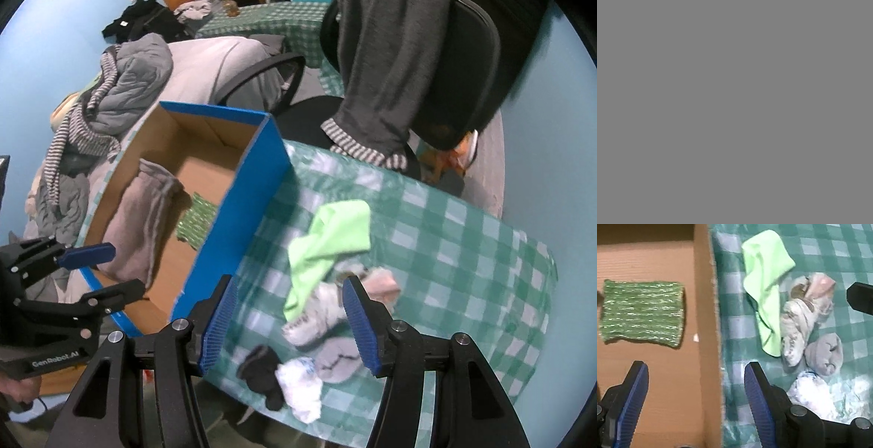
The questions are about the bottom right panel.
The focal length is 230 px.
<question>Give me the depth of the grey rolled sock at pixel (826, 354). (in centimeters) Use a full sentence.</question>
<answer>The grey rolled sock at pixel (826, 354) appears at a camera distance of 28.4 centimeters.</answer>
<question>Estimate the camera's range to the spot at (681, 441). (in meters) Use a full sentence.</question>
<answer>Looking through the camera, the spot at (681, 441) is about 0.245 meters away.</answer>
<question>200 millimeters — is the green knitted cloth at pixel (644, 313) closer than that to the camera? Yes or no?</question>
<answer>no</answer>
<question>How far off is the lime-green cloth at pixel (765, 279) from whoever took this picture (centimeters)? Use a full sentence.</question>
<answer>The estimated depth of the lime-green cloth at pixel (765, 279) from the camera is 28.8 centimeters.</answer>
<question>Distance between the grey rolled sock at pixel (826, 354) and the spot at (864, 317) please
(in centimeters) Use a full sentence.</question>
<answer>As the crow flies, the grey rolled sock at pixel (826, 354) to the spot at (864, 317) is 14.7 centimeters.</answer>
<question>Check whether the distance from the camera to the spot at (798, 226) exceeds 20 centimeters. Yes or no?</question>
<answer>yes</answer>
